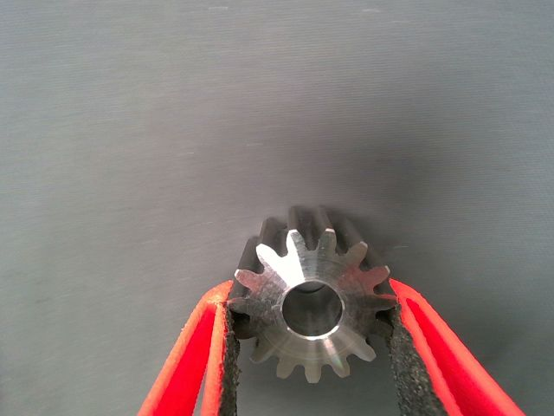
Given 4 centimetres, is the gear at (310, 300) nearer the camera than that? no
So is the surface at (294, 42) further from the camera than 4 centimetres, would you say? yes
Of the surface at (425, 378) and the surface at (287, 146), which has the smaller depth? surface at (425, 378)
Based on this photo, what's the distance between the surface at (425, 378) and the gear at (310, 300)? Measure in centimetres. 3.4
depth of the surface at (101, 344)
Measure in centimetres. 11.6
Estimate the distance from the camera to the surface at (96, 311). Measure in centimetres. 11.3
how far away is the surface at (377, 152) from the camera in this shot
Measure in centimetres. 10.0
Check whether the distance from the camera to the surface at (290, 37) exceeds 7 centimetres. yes
